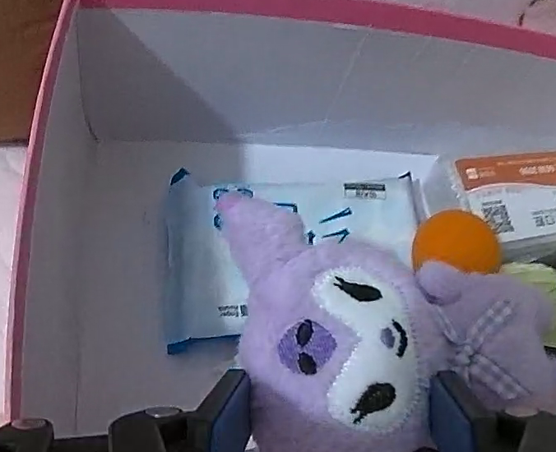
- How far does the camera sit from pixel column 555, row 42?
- about 249 millimeters
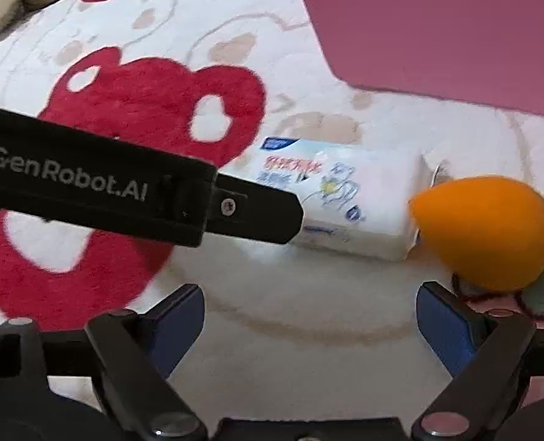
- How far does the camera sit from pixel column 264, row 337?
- about 175 millimeters
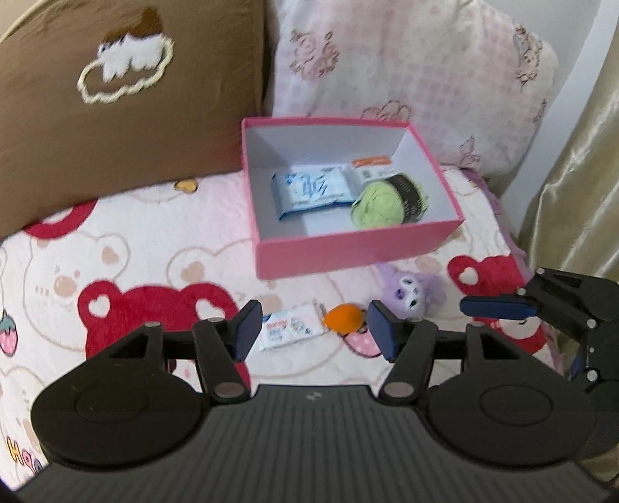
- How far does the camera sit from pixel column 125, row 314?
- about 324 millimeters
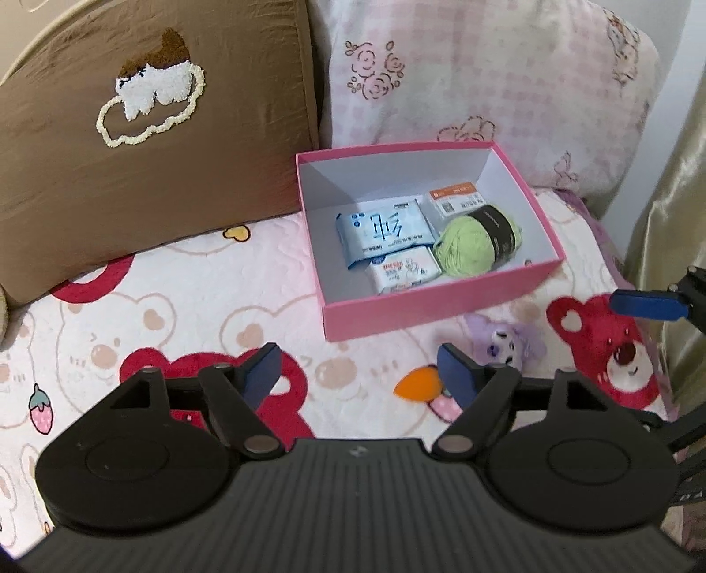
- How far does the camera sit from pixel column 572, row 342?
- about 384 millimeters
